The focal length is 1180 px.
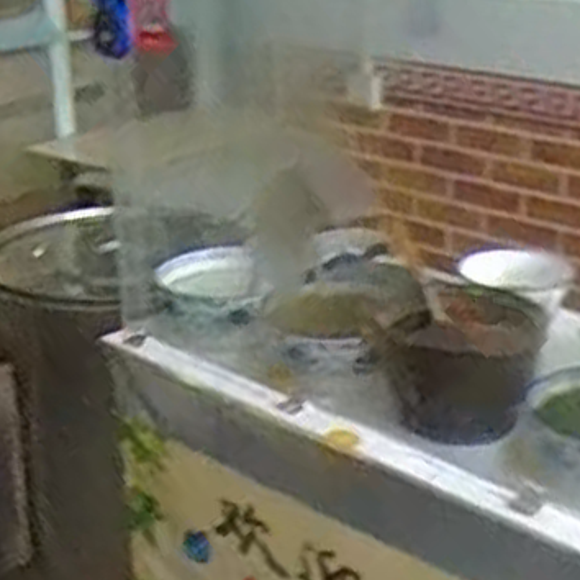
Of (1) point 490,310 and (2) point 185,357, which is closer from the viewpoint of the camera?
(1) point 490,310

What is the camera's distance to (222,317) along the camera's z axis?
68.15 inches

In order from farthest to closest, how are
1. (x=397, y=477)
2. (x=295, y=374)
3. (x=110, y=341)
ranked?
(x=110, y=341) → (x=295, y=374) → (x=397, y=477)

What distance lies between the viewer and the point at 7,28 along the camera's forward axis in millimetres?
2659

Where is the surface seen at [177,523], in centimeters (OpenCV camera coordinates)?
(-17.1, 35.6, 180.4)

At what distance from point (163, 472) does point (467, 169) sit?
4.036 feet

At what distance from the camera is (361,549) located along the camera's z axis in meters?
1.539

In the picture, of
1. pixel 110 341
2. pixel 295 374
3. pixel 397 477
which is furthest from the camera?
pixel 110 341

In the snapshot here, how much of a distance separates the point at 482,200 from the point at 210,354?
1.213 m

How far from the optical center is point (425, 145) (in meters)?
2.748

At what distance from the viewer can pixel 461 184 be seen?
2.763 metres

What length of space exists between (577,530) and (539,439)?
0.129m

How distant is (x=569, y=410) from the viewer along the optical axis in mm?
1465

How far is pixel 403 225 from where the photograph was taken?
280.3cm

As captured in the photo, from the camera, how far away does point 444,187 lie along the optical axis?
2768mm

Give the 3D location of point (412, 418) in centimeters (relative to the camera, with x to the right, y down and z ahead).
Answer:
(16.1, 16.9, 154.9)

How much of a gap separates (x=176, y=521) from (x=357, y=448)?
396 millimetres

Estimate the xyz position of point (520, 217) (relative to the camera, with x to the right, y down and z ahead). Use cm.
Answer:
(53.0, -16.8, 270.8)

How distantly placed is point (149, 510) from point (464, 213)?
1.248 metres

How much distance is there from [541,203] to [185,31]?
898 millimetres

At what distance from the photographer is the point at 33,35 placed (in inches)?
108.10

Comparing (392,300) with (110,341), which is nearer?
(392,300)

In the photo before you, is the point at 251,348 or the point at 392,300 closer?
the point at 392,300
